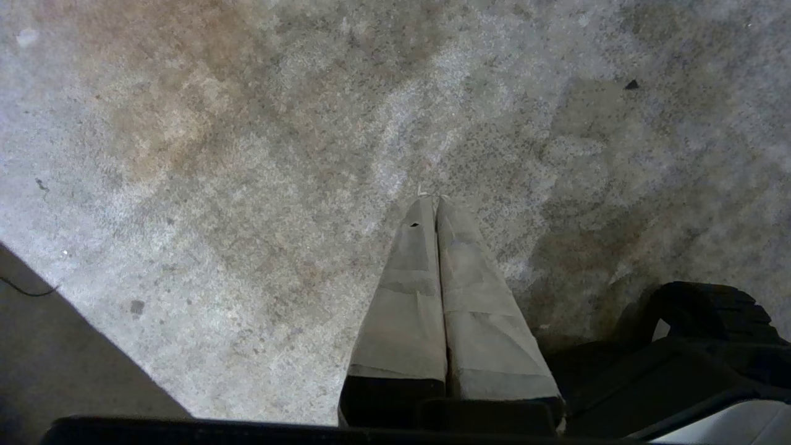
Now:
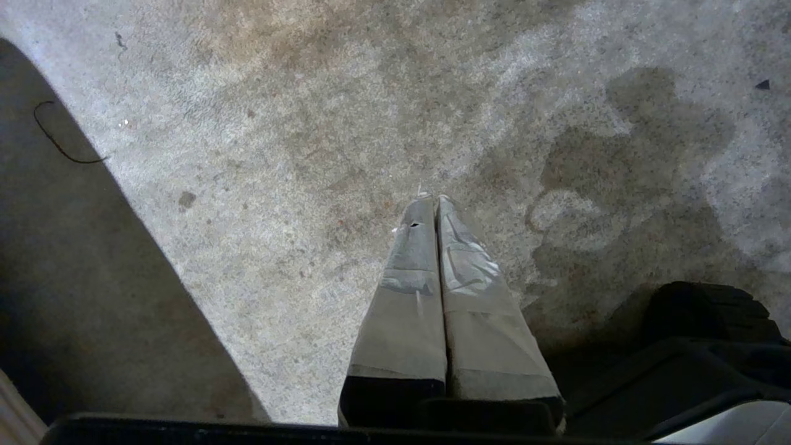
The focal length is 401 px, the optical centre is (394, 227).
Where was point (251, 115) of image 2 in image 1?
[170, 222]
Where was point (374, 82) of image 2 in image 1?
[269, 168]
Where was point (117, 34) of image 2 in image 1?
[38, 180]
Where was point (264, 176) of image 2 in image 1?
[198, 272]
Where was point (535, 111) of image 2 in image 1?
[423, 159]
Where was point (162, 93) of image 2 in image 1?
[89, 221]
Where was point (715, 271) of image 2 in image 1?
[643, 265]
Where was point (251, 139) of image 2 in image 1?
[177, 242]
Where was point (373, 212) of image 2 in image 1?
[302, 283]
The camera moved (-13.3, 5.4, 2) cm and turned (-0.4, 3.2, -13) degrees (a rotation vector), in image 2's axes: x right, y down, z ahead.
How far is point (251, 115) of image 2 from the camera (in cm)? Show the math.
Same point in image 1: (170, 222)
Lens distortion: small
Without the rotation = (170, 222) rotated by (0.4, -3.2, 13) degrees = (147, 164)
Parallax in x = 147 - 251 = -104 px
Pixels from centre = 147 - 394 = -247 px
Depth = (focal length * move right - pixels from centre * move ahead) / parallax = (401 * (-13.3) - (-247) * 2) / (-104) = (-5333.3 - (-494)) / (-104) = -4839.3 / (-104) = 46.5 cm
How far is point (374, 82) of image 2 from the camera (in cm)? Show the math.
Same point in image 1: (269, 168)
Lens distortion: small
Without the rotation = (269, 168) rotated by (0.4, -3.2, 13) degrees = (261, 134)
Parallax in x = 261 - 374 = -113 px
Pixels from centre = 261 - 394 = -133 px
Depth = (focal length * move right - pixels from centre * move ahead) / parallax = (401 * (-13.3) - (-133) * 2) / (-113) = (-5333.3 - (-266)) / (-113) = -5067.3 / (-113) = 44.8 cm
